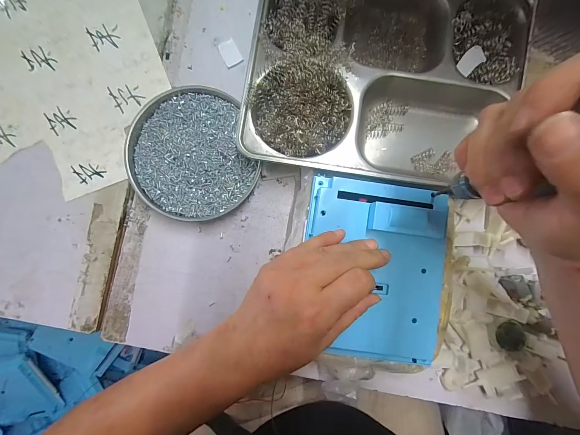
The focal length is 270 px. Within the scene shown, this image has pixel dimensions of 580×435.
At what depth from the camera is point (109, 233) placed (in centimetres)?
28.4

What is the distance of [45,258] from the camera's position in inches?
11.23

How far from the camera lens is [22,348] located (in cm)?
56.2

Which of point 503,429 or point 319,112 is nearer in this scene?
point 319,112

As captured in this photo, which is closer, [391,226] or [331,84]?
[391,226]

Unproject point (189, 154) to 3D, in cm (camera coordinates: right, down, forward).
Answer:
(-10.7, -6.8, 28.9)

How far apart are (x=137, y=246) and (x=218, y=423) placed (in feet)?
0.834

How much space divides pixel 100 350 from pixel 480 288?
687mm

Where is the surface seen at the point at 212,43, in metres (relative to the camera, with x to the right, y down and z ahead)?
(-0.089, -0.199, 0.309)

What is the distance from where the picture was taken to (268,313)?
0.630 feet

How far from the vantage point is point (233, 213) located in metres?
0.299

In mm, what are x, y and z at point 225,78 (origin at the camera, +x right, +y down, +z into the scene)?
(-73, -158, 308)

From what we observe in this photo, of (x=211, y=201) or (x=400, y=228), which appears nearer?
(x=400, y=228)

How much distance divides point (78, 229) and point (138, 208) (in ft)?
0.201

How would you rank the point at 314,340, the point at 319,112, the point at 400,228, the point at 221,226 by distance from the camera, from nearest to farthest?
the point at 314,340
the point at 400,228
the point at 319,112
the point at 221,226

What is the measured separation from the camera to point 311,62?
27.1 cm

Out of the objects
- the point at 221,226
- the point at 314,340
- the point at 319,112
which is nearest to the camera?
the point at 314,340

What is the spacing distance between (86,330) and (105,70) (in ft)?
0.907

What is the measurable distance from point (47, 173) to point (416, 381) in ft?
1.495

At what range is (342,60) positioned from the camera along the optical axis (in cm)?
27.1

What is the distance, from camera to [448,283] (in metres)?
0.259

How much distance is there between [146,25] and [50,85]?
0.124 meters

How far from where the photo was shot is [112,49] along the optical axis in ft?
0.969
